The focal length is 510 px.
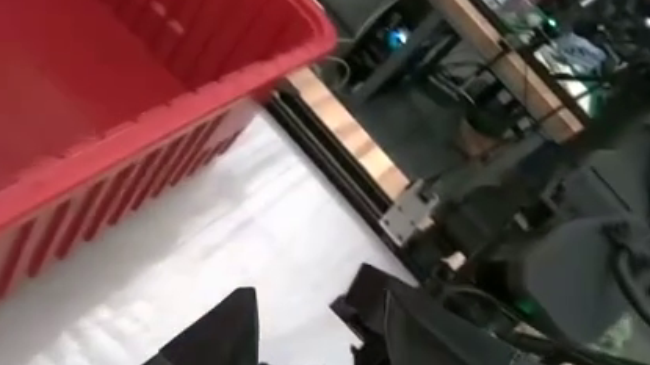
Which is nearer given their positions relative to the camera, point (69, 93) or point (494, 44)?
point (69, 93)

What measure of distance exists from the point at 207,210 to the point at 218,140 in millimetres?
119

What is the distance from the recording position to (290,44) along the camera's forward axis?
2.009ft

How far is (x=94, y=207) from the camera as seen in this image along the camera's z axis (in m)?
0.38

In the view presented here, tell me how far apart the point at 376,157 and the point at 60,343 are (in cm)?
65.1

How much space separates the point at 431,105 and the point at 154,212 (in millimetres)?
3082

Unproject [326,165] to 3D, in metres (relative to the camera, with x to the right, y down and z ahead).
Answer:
(0.000, -0.027, 0.848)

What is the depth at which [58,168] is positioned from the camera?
26.9 centimetres

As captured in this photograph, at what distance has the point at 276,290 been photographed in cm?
62.4

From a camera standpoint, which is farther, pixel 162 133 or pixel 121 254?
pixel 121 254

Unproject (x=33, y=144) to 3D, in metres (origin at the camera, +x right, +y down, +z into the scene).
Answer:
(-0.299, -0.039, 0.497)

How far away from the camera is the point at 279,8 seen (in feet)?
1.98

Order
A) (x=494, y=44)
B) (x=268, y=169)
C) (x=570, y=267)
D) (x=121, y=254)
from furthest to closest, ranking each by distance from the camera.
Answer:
(x=494, y=44)
(x=268, y=169)
(x=121, y=254)
(x=570, y=267)

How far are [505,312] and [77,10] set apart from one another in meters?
0.63

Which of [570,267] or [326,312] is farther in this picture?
[326,312]

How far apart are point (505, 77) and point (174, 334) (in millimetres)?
1994

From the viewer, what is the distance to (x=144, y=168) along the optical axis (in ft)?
1.32

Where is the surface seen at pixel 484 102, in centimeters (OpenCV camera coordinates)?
(99.5, -49.6, 336.2)

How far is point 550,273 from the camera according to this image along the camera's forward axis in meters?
0.30

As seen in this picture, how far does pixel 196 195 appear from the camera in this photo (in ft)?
2.09

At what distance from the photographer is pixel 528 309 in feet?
1.00

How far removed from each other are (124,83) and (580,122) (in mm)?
2092

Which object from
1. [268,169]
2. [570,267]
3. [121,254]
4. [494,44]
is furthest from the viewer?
[494,44]
